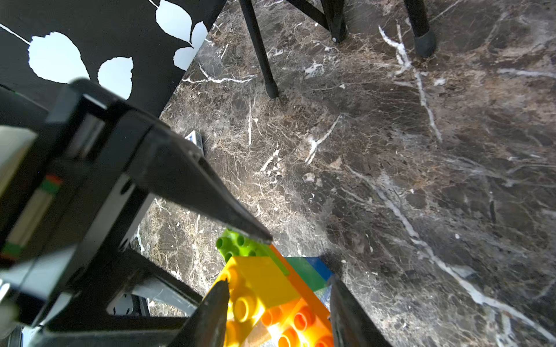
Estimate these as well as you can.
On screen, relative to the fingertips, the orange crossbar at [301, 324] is lower.
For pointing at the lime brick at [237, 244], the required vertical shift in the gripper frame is down.
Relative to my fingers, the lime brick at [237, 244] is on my left.
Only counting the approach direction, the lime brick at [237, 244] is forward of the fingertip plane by 4.9 centimeters.
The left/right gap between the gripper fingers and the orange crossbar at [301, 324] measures 1.4 centimeters to the right.
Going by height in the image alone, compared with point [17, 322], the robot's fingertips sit higher.
